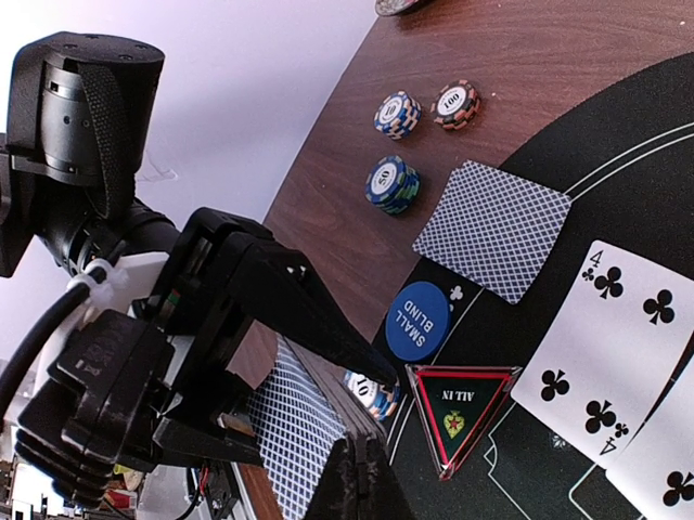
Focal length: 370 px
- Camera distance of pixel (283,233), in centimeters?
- 41.5 cm.
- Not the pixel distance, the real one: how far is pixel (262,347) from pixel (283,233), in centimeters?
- 13.0 cm.
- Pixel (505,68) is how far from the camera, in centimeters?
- 22.8 cm.
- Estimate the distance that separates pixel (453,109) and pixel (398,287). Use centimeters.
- 13.3 cm.
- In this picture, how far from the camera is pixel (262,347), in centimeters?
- 36.8 cm.
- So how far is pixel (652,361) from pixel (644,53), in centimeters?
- 17.0 cm.
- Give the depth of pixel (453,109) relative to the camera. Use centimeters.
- 24.4 cm.
